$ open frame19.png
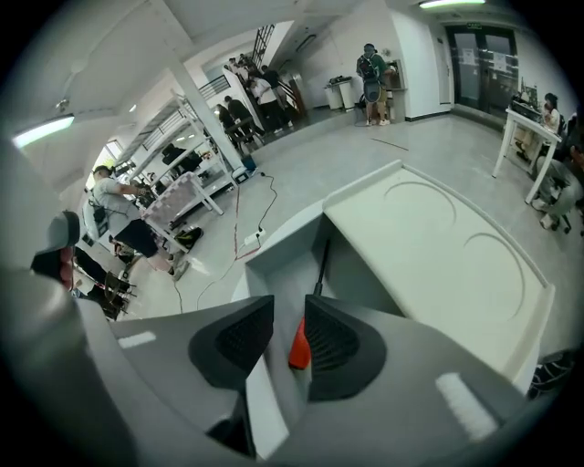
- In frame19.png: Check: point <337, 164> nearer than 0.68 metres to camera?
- No.
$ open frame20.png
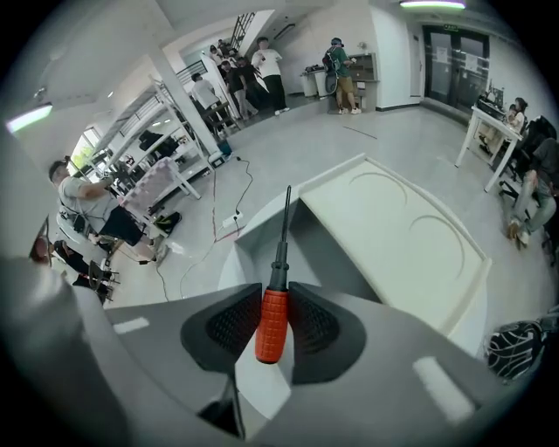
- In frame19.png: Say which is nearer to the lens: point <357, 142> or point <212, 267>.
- Going with point <212, 267>.
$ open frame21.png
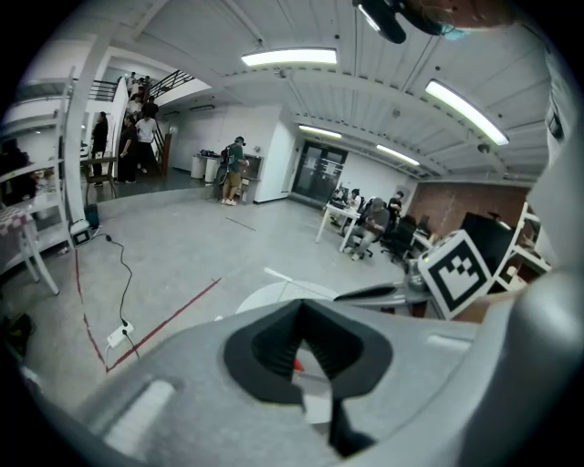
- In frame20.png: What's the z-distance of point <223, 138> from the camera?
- Somewhere near 2.45 metres.
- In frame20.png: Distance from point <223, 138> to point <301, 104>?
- Straight line: 1.95 metres.
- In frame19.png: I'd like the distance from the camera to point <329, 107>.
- About 3.38 metres from the camera.
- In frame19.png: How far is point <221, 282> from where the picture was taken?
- I'd estimate 1.13 metres.
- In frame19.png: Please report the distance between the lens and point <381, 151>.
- Around 1.49 metres.
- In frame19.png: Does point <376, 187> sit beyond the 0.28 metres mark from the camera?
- No.
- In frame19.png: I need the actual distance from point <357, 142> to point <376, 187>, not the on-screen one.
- approx 2.36 metres
